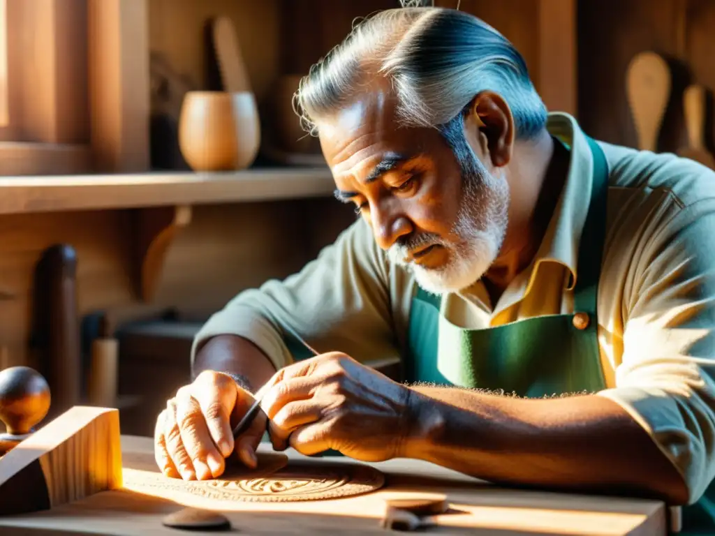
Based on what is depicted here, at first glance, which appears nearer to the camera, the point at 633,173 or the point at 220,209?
the point at 633,173

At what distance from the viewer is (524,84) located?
2.06 metres

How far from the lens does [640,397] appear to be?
5.08 feet

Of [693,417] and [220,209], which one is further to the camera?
[220,209]

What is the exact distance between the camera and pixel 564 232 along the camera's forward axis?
1.96 metres

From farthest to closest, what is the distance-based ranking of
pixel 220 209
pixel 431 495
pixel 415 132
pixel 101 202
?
pixel 220 209 > pixel 101 202 > pixel 415 132 > pixel 431 495

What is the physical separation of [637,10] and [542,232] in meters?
1.22

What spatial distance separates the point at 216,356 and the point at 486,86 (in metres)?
0.73

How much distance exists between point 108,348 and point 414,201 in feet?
3.40

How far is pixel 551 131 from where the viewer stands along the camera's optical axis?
2.22m

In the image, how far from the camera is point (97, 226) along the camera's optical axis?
2.65 m

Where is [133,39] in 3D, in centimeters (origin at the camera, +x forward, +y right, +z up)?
(265, -56, 57)

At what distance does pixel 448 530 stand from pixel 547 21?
1.98 meters

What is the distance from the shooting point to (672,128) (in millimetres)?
2984

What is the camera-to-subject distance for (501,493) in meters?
1.50

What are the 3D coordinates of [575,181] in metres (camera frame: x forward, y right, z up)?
(2.01, 0.41, 0.16)

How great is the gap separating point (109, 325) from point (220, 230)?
0.61m

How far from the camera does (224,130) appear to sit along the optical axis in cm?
272

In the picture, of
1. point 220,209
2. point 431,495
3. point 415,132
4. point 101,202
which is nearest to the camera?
point 431,495

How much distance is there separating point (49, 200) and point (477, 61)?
0.91 meters

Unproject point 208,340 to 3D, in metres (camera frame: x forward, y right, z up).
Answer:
(2.19, -0.31, -0.15)

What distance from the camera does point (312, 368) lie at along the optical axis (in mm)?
1594

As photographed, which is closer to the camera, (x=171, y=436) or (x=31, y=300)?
(x=171, y=436)
